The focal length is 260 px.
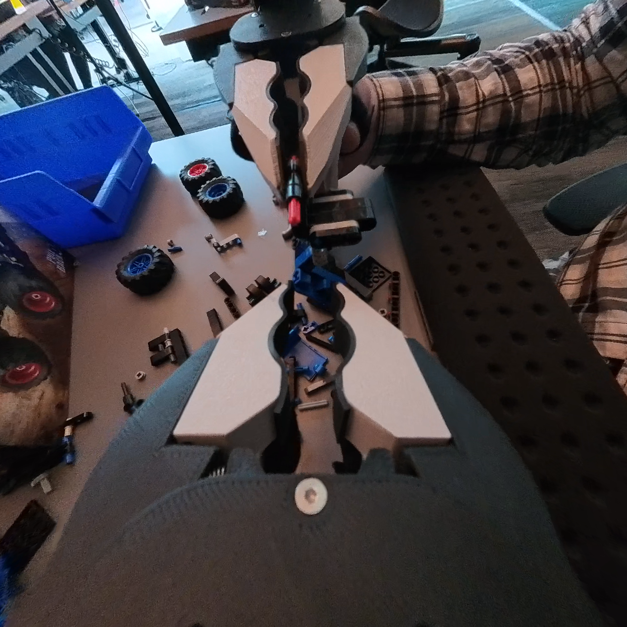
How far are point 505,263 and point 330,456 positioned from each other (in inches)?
8.03

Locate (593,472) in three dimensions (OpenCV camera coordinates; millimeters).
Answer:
(150, 85, 141)

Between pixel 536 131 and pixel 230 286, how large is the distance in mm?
330

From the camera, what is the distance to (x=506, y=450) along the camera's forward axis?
0.060 meters

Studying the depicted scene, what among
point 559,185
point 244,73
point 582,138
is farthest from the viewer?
point 559,185

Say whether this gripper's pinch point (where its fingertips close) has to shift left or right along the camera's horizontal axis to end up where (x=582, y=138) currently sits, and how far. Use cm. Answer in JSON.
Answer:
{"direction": "right", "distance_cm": 26.7}

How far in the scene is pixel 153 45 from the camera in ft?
10.937

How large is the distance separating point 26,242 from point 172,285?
0.163 m

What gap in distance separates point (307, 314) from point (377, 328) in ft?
0.494

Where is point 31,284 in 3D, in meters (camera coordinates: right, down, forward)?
(-0.288, -0.029, 0.269)

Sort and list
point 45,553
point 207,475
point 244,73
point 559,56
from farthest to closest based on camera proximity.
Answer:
point 559,56
point 45,553
point 244,73
point 207,475

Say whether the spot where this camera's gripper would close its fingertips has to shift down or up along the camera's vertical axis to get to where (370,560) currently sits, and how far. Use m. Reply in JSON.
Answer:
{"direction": "down", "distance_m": 0.055}

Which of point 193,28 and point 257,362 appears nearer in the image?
point 257,362

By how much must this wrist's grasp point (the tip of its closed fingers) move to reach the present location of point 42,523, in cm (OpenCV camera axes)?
(-20.1, 17.2, 4.4)

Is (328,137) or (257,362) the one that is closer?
(257,362)

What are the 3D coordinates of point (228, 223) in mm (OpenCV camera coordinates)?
(-108, -115, 335)

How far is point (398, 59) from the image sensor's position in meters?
0.831

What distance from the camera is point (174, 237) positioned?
341 mm

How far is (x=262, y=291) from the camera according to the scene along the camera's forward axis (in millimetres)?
256

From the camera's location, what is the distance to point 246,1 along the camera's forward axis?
3.506 ft

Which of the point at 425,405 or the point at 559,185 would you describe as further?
the point at 559,185

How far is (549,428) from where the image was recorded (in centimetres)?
15.4

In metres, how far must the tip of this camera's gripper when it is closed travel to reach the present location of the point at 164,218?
0.319

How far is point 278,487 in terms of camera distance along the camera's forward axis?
0.050 meters

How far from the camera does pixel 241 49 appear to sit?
0.161 metres

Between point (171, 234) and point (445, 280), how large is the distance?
1.083ft

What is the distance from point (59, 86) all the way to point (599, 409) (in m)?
3.547
